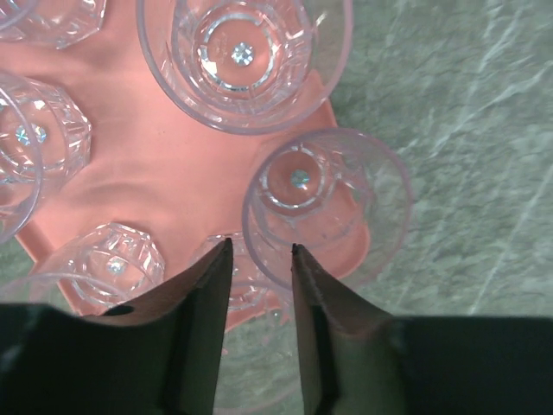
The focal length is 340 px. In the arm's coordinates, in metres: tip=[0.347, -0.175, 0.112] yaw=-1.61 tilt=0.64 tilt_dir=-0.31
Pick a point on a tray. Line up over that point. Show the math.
Tray: pixel (164, 173)
Spot straight below the gripper: (241, 197)
Gap right in the image ≈ -0.052 m
Gap up in the image ≈ 0.018 m
Image right, in the arm's axes = (cos(yaw), sin(yaw)) = (cos(-1.61), sin(-1.61)) = (-0.039, -0.999)
Image up, in the arm's axes = (-sin(yaw), cos(yaw)) = (0.999, -0.039)
Move = gap right * image right + gap up * image up = -0.052 * (-0.039, -0.999) + 0.018 * (0.999, -0.039) = (0.020, 0.051) m
Goal = tip + move = (0.347, -0.175) + (0.020, 0.051) = (0.367, -0.124) m
Distance to move = sqrt(0.020^2 + 0.051^2) = 0.055 m
Lined up already (within 0.02 m)? 0.055 >= 0.02, so no
